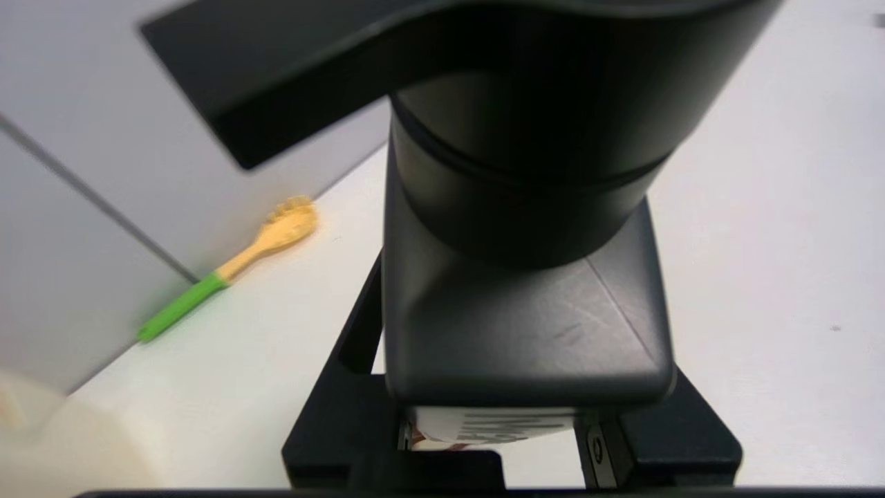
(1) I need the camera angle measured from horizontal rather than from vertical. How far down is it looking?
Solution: 53 degrees
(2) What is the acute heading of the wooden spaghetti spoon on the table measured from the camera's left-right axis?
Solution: 47 degrees
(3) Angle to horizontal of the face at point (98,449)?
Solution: 88 degrees
